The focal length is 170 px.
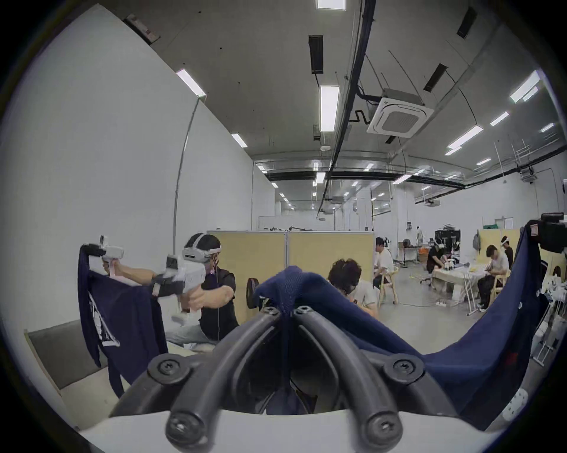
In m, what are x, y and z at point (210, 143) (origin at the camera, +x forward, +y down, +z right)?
(2.007, -1.165, -1.020)

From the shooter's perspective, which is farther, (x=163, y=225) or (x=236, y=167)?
(x=236, y=167)

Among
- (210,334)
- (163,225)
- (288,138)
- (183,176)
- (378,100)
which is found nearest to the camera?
(210,334)

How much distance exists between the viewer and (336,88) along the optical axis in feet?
5.83

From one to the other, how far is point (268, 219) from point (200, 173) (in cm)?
240.4

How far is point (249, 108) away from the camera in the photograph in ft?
14.34

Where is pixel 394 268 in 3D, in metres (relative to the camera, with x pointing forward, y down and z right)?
(2.740, 0.799, 2.148)

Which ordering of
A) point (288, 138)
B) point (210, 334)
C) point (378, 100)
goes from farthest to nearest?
1. point (288, 138)
2. point (378, 100)
3. point (210, 334)

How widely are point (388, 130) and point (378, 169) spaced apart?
4.34m

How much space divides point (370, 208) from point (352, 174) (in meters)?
1.66

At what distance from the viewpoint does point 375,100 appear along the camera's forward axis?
6.156ft

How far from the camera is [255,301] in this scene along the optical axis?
1.66m

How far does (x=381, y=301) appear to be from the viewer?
2808mm

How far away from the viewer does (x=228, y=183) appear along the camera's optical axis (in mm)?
2613

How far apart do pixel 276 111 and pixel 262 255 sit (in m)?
4.84

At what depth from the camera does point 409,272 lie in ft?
15.39

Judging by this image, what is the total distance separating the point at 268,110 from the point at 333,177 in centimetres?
355.0

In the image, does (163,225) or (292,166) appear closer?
(163,225)

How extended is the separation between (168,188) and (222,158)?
1.24 metres

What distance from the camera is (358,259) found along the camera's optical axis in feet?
5.52

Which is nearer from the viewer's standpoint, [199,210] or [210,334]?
[210,334]

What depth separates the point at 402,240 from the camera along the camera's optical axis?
617.6 centimetres

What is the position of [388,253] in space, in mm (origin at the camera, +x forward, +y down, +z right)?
(2771, 497, 2001)
